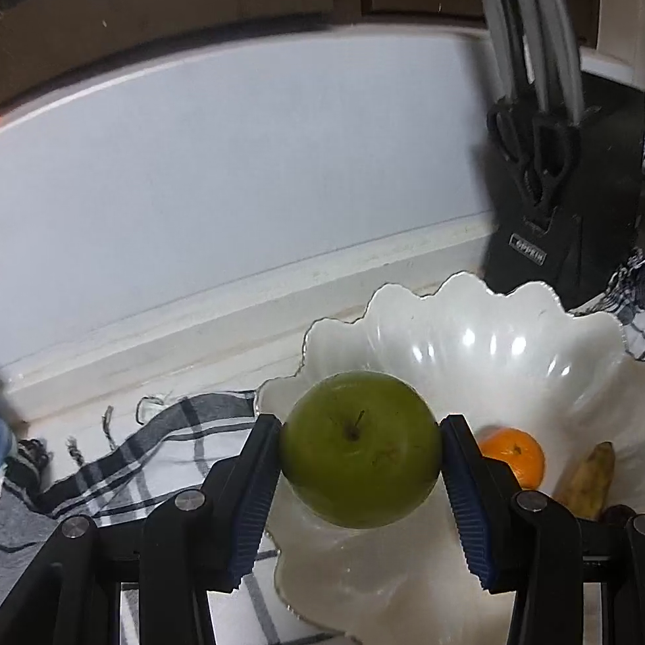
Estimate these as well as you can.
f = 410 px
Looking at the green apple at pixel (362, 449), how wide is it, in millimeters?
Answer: The green apple at pixel (362, 449): about 44 millimeters.
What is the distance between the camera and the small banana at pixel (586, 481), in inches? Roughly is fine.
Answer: That's 8 inches.
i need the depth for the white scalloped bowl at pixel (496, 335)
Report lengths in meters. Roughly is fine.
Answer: Maybe 0.30 meters.
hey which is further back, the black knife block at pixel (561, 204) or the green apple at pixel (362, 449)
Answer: The black knife block.
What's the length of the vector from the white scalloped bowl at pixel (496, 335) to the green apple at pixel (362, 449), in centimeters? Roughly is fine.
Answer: roughly 23 centimeters
